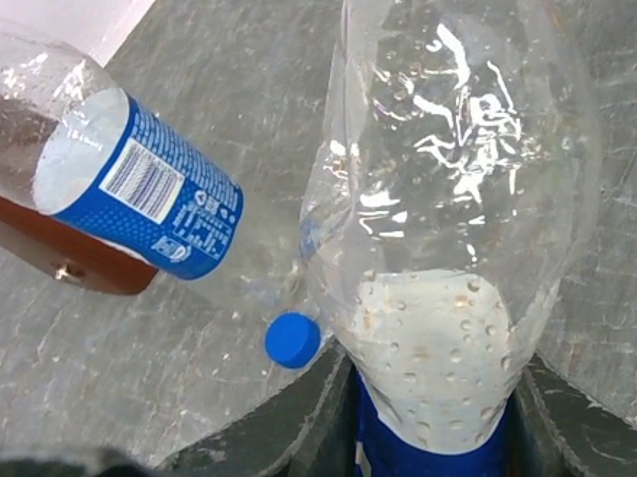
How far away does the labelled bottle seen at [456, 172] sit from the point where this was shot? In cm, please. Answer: 8.5 centimetres
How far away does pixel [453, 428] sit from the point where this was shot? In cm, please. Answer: 8.6 centimetres
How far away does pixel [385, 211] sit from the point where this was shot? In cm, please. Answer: 8.7 centimetres
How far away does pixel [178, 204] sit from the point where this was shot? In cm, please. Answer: 30.5 centimetres
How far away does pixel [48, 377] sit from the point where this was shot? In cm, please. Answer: 47.3 centimetres
